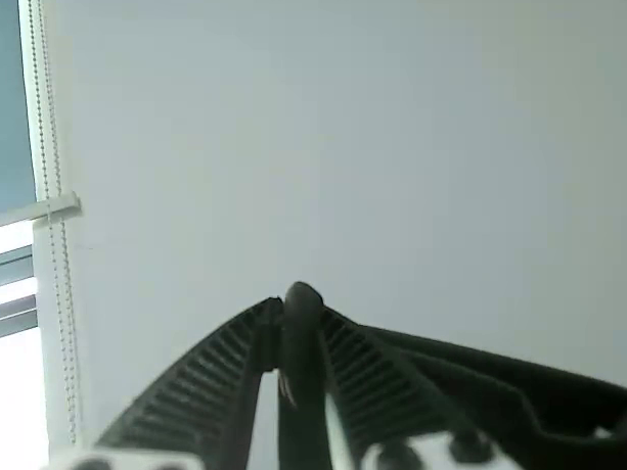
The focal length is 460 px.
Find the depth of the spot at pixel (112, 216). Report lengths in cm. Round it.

74 centimeters

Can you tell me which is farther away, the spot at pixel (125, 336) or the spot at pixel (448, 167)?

the spot at pixel (125, 336)

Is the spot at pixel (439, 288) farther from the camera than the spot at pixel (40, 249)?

nope

